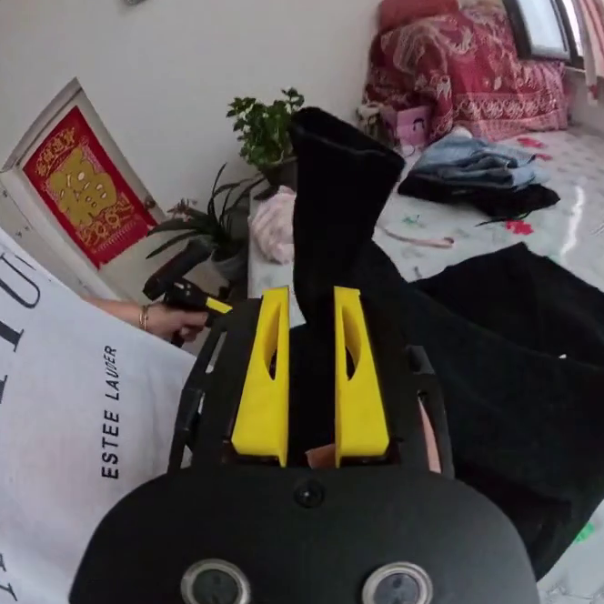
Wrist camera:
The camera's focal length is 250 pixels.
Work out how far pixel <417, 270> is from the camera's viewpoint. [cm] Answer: Approximately 54.1 centimeters.
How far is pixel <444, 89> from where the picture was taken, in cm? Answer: It's about 78.1 centimeters away.
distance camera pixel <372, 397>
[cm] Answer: It's 7.0 centimeters away.
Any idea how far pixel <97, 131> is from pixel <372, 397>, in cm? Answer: Straight line: 209.3 centimeters.
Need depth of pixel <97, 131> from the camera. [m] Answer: About 1.130 meters from the camera.
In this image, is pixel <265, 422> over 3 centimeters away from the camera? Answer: Yes
